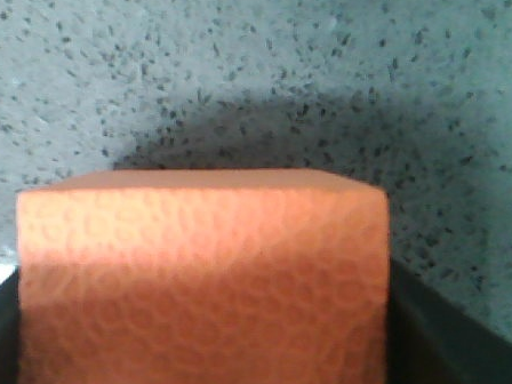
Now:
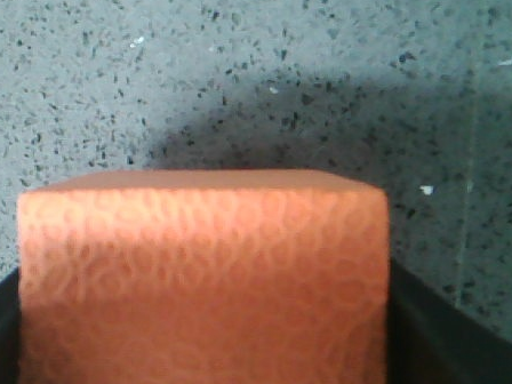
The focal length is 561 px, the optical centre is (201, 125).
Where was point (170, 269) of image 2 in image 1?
moved
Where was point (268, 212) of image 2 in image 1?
moved
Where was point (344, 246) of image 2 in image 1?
moved
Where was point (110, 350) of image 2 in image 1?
moved
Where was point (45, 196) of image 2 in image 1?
moved
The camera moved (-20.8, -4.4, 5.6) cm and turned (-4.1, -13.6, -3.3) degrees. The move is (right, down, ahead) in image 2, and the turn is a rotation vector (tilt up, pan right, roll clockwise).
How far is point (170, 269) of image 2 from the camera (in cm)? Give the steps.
Match in image 1: it moved, so can't triangulate
Depth by eye ≈ 8.5 cm
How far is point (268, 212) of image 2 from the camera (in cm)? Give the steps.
Match in image 1: it moved, so can't triangulate
Depth by eye ≈ 8.6 cm
